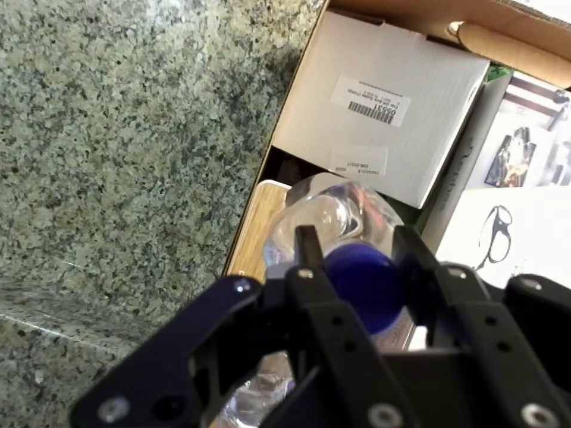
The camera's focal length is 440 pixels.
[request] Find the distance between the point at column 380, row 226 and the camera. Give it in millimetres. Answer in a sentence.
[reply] The point at column 380, row 226 lies at roughly 184 millimetres from the camera.
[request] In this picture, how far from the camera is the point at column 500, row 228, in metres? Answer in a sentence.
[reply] Along the camera's viewing axis, the point at column 500, row 228 is 0.357 metres out.
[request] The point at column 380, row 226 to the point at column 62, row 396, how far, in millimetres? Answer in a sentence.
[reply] As the crow flies, the point at column 380, row 226 to the point at column 62, row 396 is 417 millimetres.
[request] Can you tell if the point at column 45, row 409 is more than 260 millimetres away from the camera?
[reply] Yes
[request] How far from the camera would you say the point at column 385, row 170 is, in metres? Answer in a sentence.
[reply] Along the camera's viewing axis, the point at column 385, row 170 is 0.378 metres out.
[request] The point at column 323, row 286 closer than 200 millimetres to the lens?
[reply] Yes
